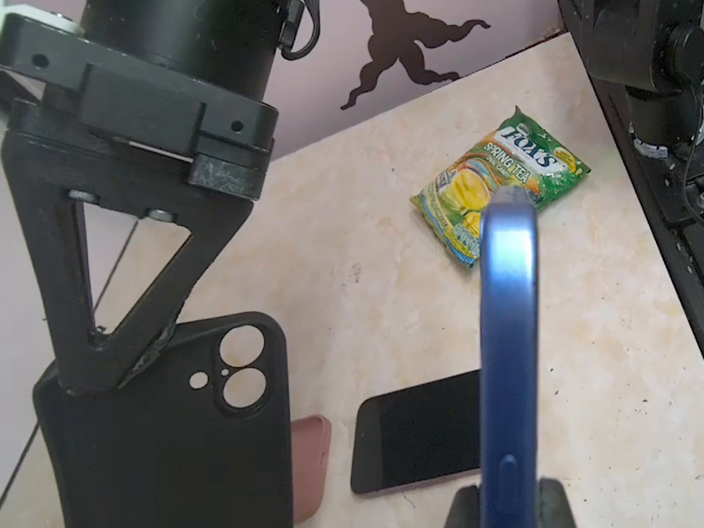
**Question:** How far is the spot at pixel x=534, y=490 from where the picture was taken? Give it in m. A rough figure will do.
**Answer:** 0.07 meters.

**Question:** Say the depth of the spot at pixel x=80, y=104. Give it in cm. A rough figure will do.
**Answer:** 16 centimeters.

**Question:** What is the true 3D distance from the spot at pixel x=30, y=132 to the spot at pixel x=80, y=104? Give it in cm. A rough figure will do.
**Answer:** 3 centimeters.

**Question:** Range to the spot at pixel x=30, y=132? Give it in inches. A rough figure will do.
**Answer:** 7 inches.

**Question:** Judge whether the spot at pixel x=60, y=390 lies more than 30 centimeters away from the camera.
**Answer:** Nope.

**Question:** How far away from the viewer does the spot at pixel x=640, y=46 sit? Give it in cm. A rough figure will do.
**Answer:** 31 centimeters.

